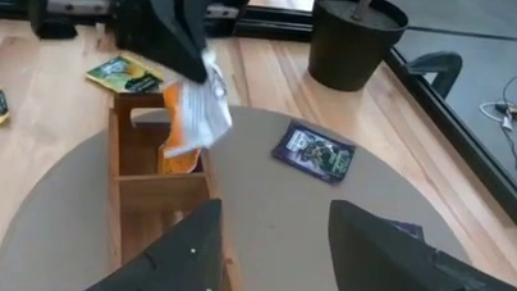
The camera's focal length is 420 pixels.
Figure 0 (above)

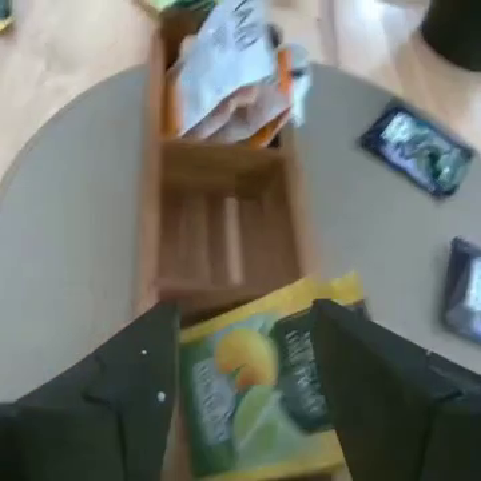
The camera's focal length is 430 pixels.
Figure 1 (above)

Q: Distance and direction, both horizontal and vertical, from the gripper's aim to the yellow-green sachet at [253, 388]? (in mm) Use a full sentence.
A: The end effector points straight at the yellow-green sachet at [253, 388] after shifting 6mm right and 56mm down.
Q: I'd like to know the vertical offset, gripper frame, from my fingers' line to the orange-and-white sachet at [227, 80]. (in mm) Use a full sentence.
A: Relative to where the jaws point in the wrist view, the orange-and-white sachet at [227, 80] is 56mm up.
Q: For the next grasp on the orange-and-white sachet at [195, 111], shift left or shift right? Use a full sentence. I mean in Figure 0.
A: The side of the gripper that the orange-and-white sachet at [195, 111] is on is the left.
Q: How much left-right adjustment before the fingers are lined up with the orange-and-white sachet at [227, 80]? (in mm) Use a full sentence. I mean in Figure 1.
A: The side offset from the fingertips to the orange-and-white sachet at [227, 80] works out to 3mm left.
